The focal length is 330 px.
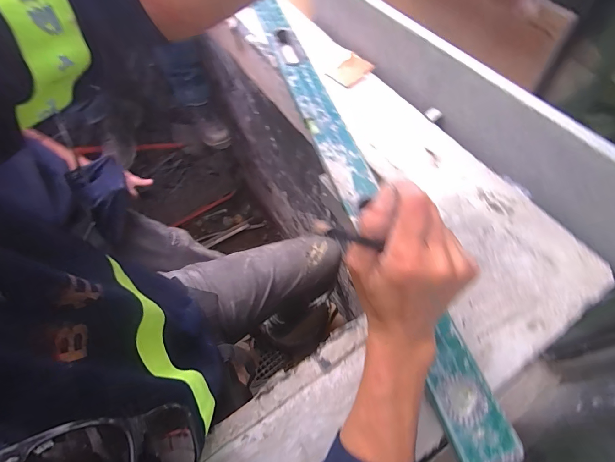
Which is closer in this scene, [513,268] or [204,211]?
[513,268]

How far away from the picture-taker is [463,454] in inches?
11.01

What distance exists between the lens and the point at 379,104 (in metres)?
0.601

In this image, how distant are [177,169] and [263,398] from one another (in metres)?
1.513

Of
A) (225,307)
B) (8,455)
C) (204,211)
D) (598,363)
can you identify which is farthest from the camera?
(204,211)

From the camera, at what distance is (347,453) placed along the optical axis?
260 millimetres

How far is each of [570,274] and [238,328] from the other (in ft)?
1.792

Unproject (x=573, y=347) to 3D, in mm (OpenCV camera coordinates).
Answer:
(788, 346, 884)

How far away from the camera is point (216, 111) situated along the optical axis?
1310mm

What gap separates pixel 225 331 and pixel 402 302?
0.446 m

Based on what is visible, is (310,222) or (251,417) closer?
(251,417)

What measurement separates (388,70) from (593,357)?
3.140 ft

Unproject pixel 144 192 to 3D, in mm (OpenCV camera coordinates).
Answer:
(-795, -182, 1696)

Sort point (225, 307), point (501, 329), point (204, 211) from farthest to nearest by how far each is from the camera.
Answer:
point (204, 211), point (225, 307), point (501, 329)

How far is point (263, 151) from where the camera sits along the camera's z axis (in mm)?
1162

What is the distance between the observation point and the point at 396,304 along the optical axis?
9.52 inches

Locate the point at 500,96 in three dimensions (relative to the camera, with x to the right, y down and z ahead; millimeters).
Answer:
(271, -186, 448)

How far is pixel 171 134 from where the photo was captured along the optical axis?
1494 millimetres

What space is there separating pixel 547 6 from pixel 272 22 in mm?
515

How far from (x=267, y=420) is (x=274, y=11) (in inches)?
31.41

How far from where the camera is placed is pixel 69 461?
0.157 m

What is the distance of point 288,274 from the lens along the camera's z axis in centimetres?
63.8

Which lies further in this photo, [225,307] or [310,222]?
[310,222]
